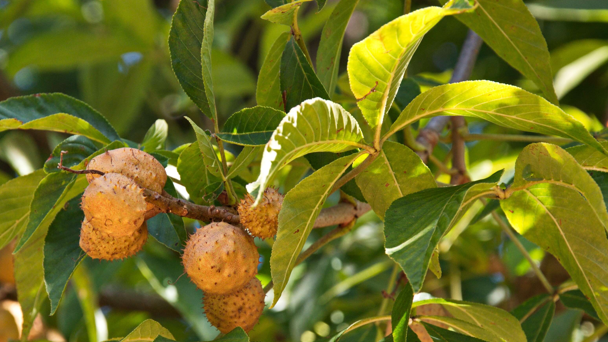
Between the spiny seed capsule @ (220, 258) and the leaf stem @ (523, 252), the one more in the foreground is the spiny seed capsule.
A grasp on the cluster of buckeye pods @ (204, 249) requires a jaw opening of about 9.7 cm.
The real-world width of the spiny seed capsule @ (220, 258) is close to 3.5 cm.
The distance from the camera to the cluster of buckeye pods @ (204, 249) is 52.2 cm.
